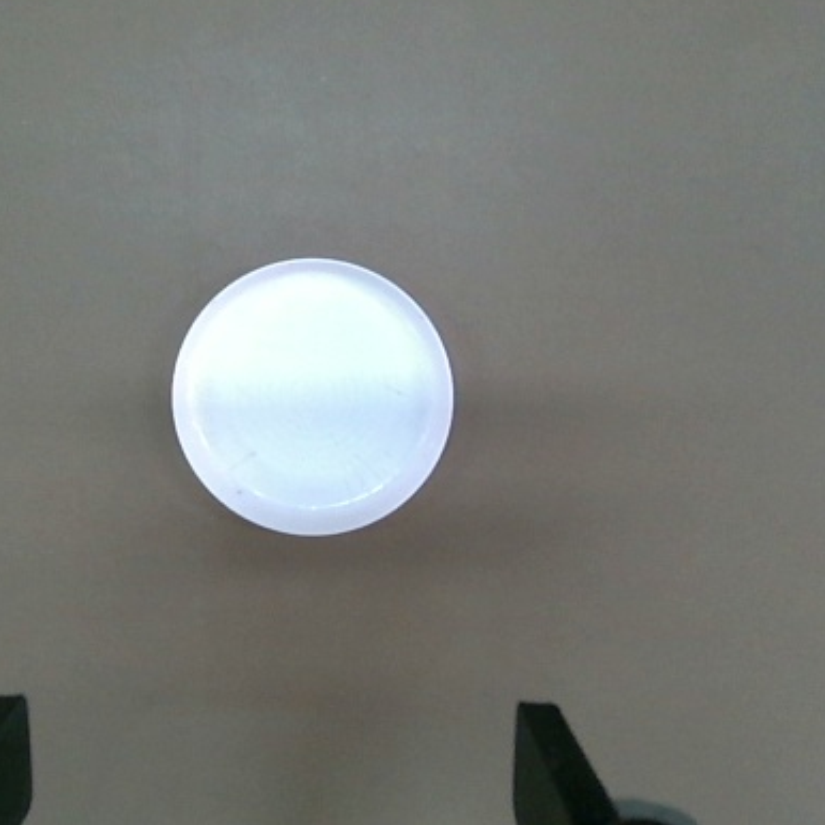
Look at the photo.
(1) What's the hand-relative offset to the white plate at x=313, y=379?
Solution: Head 0.0 centimetres to the right, 4.2 centimetres up and 39.2 centimetres forward.
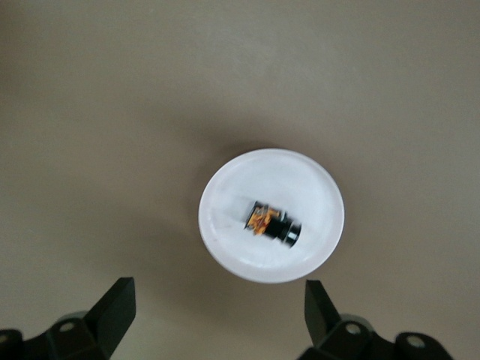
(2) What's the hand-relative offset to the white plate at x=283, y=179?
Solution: Head 6.5 centimetres to the right, 3.8 centimetres up and 20.2 centimetres forward.
